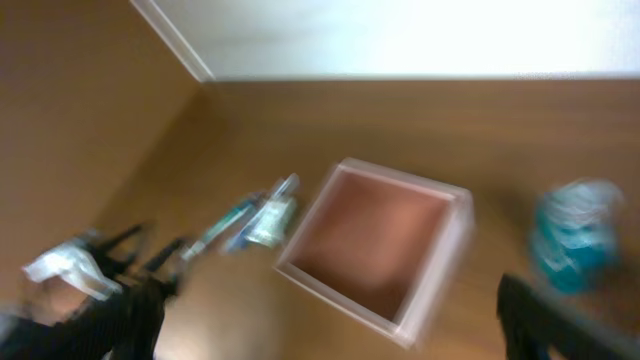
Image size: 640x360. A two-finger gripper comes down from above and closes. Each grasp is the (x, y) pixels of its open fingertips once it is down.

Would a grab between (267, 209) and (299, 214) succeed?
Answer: Yes

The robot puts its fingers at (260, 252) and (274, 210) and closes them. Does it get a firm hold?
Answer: No

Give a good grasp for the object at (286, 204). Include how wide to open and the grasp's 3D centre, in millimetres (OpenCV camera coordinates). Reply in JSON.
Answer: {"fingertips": [[250, 227], [286, 234]], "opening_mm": 89, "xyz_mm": [-95, 99, 620]}

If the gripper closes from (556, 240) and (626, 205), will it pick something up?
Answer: Yes

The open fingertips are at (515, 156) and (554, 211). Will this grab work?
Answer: No

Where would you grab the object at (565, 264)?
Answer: [[530, 194], [631, 216]]

